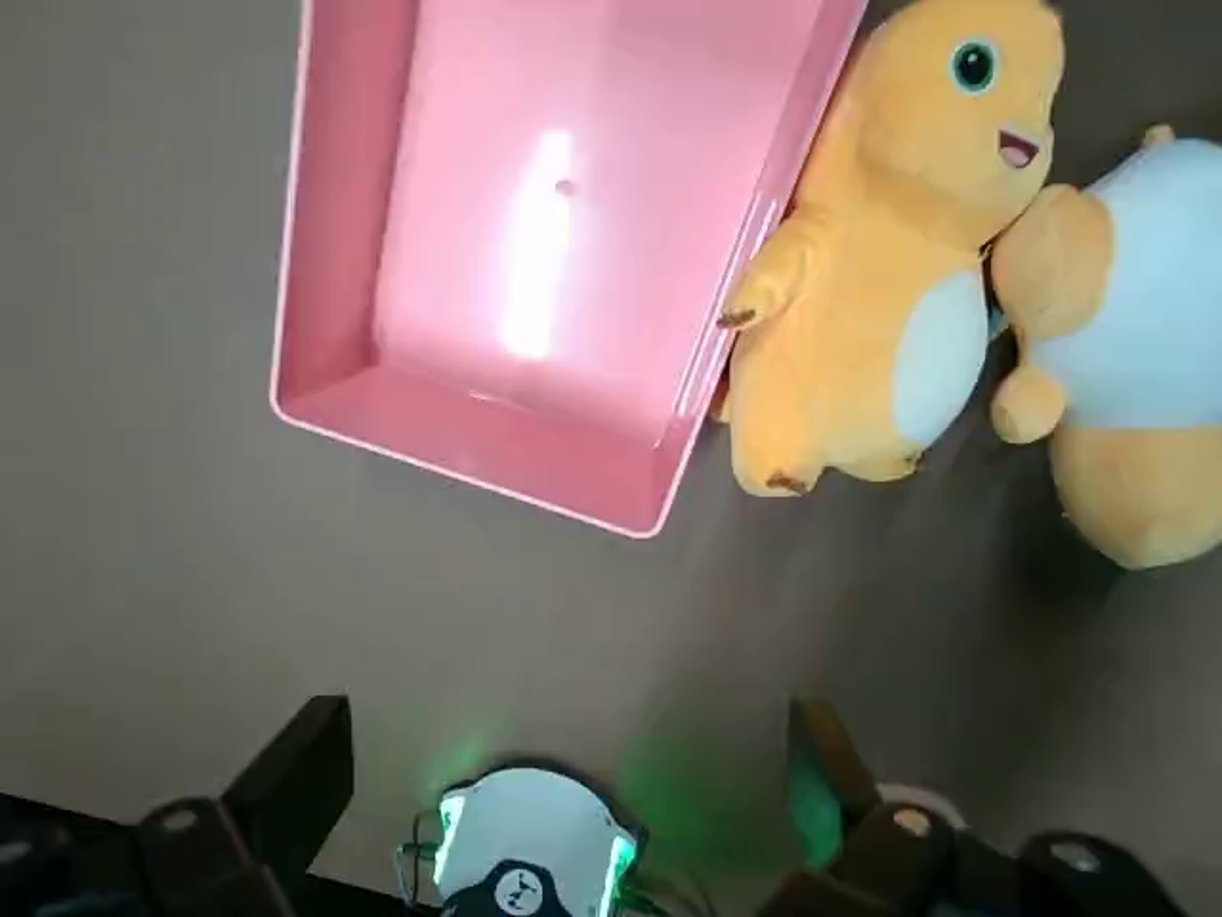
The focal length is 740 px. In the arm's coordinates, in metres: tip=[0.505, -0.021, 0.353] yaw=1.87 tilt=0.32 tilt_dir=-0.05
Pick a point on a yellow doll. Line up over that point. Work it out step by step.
Yellow doll: at (860, 310)
Spot straight below the gripper: (671, 318)
Gap right in the image ≈ 0.094 m
Gap up in the image ≈ 0.033 m
Image right, in the arm's axes = (cos(yaw), sin(yaw)) = (cos(1.87), sin(1.87)) = (-0.295, 0.956)
Image up, in the arm's axes = (-sin(yaw), cos(yaw)) = (-0.956, -0.295)
Move = gap right × image right + gap up × image up = 0.094 × (-0.295, 0.956) + 0.033 × (-0.956, -0.295) = (-0.059, 0.080) m
New position = tip + move = (0.505, -0.021) + (-0.059, 0.080) = (0.446, 0.059) m
Length of the move = √((-0.059)² + 0.080²) = 0.099 m
Lined up before the move (within 0.02 m)? 0.099 ≥ 0.02, so no
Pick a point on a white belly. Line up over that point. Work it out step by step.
White belly: at (940, 362)
Spot straight below the gripper: (671, 318)
Gap right in the image ≈ 0.134 m
Gap up in the image ≈ 0.009 m (as if seen from straight overhead; perspective puts the point's pixel below the landing spot)
Image right, in the arm's axes = (cos(yaw), sin(yaw)) = (cos(1.87), sin(1.87)) = (-0.295, 0.956)
Image up, in the arm's axes = (-sin(yaw), cos(yaw)) = (-0.956, -0.295)
Move = gap right × image right + gap up × image up = 0.134 × (-0.295, 0.956) + 0.009 × (-0.956, -0.295) = (-0.048, 0.125) m
New position = tip + move = (0.505, -0.021) + (-0.048, 0.125) = (0.457, 0.104) m
Length of the move = √((-0.048)² + 0.125²) = 0.134 m
Lined up before the move (within 0.02 m)? 0.134 ≥ 0.02, so no
